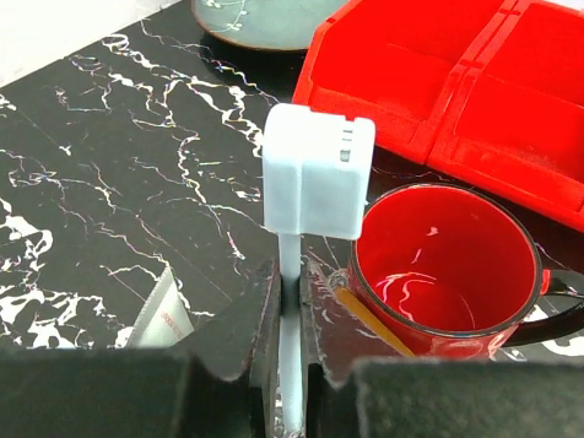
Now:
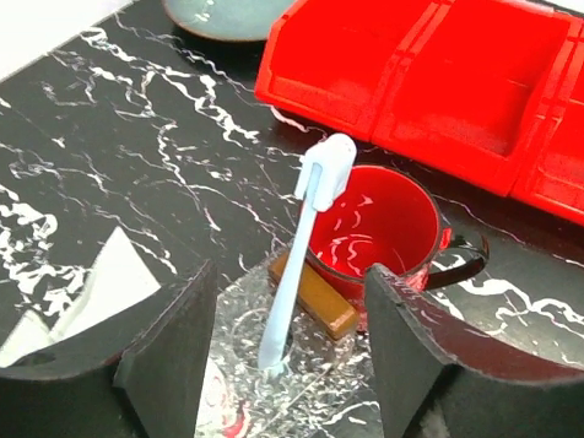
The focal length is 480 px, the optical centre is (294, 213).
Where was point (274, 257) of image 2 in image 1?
hidden
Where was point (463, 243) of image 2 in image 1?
[563, 289]
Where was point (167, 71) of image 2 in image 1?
[193, 81]
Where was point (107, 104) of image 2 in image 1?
[124, 112]
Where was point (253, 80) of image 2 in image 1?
[289, 92]
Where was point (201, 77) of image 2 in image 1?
[230, 88]
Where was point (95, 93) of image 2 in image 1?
[111, 100]
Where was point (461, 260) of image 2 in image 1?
[540, 312]
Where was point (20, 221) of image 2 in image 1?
[11, 236]
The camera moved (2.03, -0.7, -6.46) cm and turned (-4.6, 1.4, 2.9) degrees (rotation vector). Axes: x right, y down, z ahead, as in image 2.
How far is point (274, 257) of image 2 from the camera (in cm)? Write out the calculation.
In image 1: hidden, so can't triangulate
Estimated depth ≈ 38.0 cm
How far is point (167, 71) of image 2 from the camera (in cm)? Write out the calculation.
In image 1: (193, 81)
Lens distortion: small
Corrected for the turn = (193, 81) rotated by (4.6, -1.4, -2.9) degrees = (170, 43)
Parallax in y = 43 − 71 = -28 px
Pixels from centre = 43 − 213 = -170 px
Depth = (focal length × move down − pixels from centre × move ahead) / parallax = (480 × (-0.7) − (-170) × (-6.46)) / (-28) = (-336 − 1098.2) / (-28) = -1434.2 / (-28) = 51.2 cm
